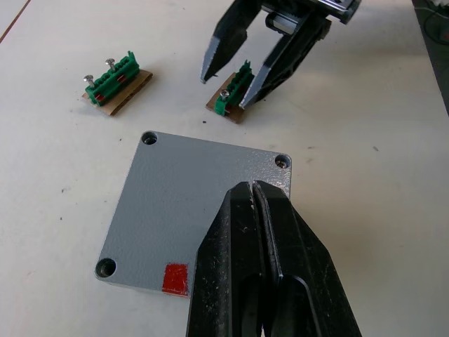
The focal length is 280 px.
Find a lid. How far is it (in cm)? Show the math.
Location: (189, 211)
Endpoints: (182, 294), (209, 141)
Size in the image = √((209 - 182)² + (294 - 141)²) = 155 px
Real size ≈ 6.6 cm
Depth = focal length · real size / size in the image = 280 · 6.6 / 155 = 11.9 cm
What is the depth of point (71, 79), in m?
0.222
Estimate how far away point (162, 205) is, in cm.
11.5
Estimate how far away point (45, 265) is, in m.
0.157
